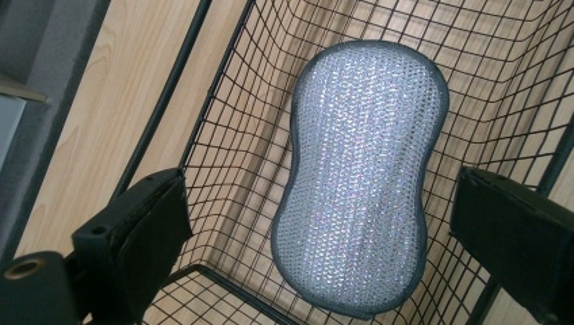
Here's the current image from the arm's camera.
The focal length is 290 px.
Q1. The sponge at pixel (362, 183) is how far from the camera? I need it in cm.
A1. 18.7 centimeters

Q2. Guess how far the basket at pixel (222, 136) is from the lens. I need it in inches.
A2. 9.4 inches

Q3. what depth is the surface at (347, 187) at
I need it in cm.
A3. 18.9 centimeters

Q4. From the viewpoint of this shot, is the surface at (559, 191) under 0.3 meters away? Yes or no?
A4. yes

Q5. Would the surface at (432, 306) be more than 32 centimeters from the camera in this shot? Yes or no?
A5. no

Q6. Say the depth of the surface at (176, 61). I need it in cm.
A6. 11.1 centimeters

